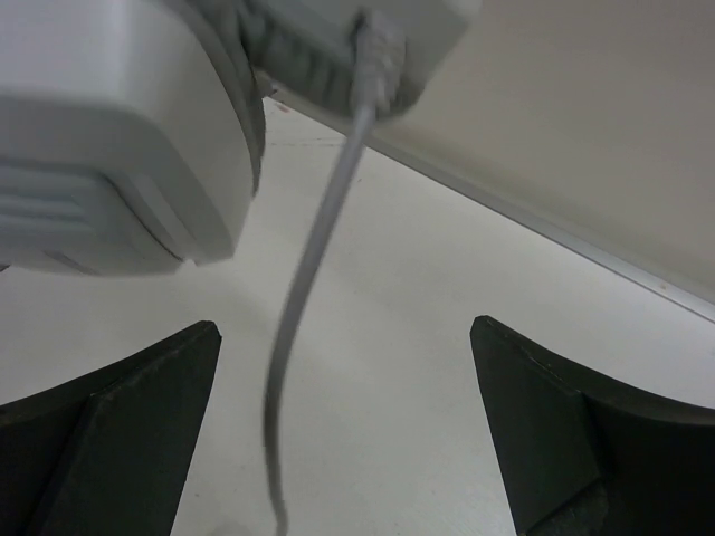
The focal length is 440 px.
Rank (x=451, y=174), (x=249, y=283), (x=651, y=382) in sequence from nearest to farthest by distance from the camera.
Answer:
1. (x=651, y=382)
2. (x=249, y=283)
3. (x=451, y=174)

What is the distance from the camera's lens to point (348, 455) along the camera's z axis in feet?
1.40

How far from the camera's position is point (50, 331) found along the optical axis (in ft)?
1.81

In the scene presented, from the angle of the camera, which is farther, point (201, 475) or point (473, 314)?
point (473, 314)

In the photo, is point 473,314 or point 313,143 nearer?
point 473,314

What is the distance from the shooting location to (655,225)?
19.40 inches

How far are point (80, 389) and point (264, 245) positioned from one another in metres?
0.52

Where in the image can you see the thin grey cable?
(307, 268)

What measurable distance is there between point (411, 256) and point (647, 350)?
0.28 m

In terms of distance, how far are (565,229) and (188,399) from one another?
549mm

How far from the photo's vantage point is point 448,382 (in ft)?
1.51

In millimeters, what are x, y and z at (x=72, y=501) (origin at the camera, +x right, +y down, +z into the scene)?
(-49, 39, 74)

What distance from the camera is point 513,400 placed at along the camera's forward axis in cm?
11.0

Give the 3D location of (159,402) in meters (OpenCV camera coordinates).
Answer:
(-0.048, 0.032, 0.105)

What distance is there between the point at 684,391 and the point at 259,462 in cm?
42.2

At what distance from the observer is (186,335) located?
0.414 feet

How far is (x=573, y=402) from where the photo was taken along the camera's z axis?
79 millimetres

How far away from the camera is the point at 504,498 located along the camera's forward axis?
391mm
